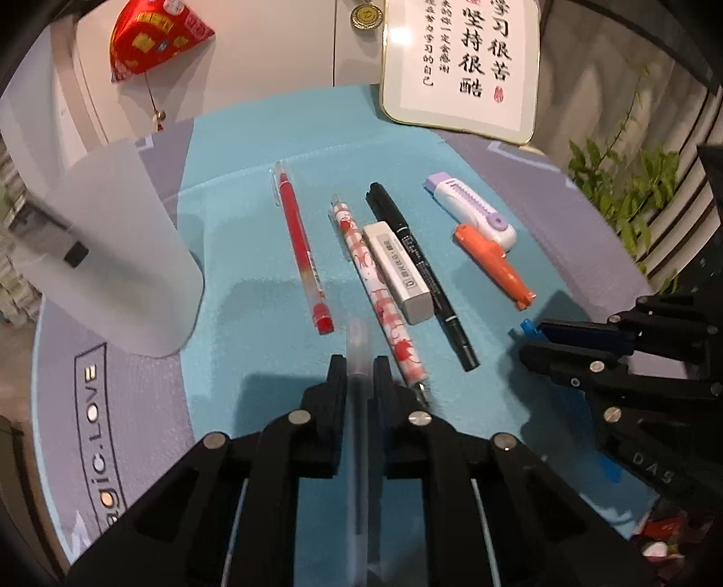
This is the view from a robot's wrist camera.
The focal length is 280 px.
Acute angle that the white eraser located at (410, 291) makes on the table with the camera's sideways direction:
66°
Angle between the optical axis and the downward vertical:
30°
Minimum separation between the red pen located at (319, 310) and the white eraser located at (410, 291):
3 centimeters
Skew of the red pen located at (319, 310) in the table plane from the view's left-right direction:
70°
